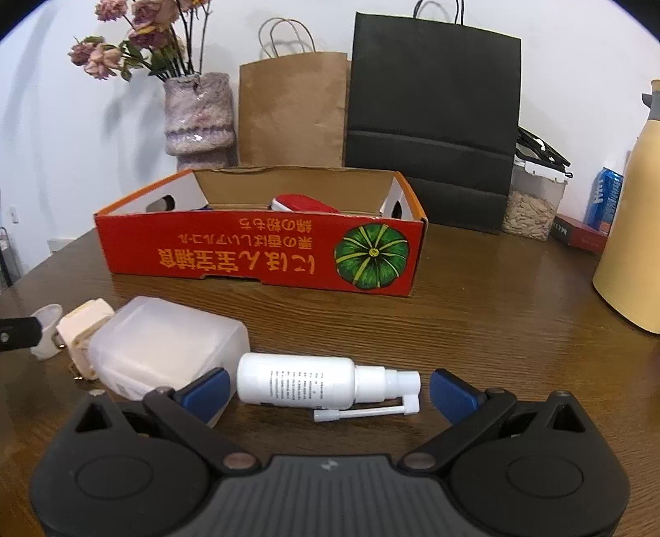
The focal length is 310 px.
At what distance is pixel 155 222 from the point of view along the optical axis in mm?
238

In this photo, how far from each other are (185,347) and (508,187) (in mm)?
455

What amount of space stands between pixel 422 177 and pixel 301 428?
1.260 ft

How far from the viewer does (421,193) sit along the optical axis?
419 mm

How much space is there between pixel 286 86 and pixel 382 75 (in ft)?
0.543

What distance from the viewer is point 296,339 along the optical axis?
0.213m

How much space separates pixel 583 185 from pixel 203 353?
0.693m

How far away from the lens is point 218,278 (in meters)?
0.275

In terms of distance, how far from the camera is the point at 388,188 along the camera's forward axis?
419 millimetres

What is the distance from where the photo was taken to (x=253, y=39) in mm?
414

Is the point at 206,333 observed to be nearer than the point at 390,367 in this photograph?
Yes

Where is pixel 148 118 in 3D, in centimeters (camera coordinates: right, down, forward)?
(-42.9, -42.2, 53.1)

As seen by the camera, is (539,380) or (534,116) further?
(534,116)

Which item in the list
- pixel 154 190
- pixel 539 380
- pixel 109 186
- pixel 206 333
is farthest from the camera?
pixel 109 186

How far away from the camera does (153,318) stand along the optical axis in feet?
0.523

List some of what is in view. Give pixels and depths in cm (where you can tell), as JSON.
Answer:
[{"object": "red cardboard box", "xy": [256, 256], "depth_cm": 25.1}, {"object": "blue can", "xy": [604, 198]}, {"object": "white spray bottle", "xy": [305, 384], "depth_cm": 14.8}, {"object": "seed container", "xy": [532, 207], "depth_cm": 39.3}, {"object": "cream jug", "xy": [631, 231]}]

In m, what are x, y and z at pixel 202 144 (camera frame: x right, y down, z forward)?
(-0.217, -0.260, 0.439)

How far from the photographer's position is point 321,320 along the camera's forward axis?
232 millimetres
